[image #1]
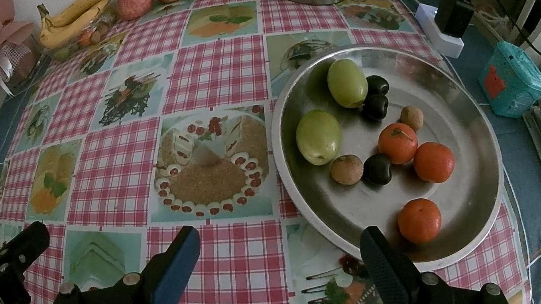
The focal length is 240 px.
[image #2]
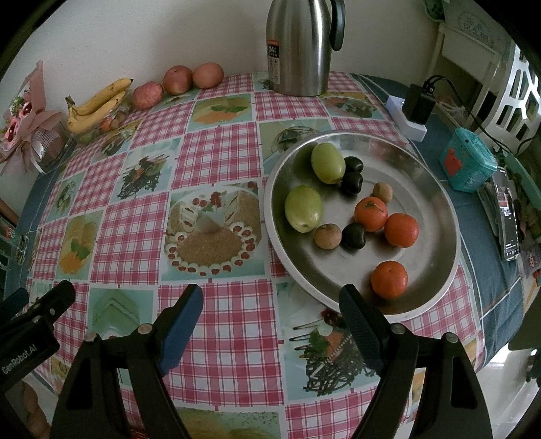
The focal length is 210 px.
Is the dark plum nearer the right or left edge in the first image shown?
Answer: right
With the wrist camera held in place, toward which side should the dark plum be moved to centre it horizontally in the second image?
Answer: left
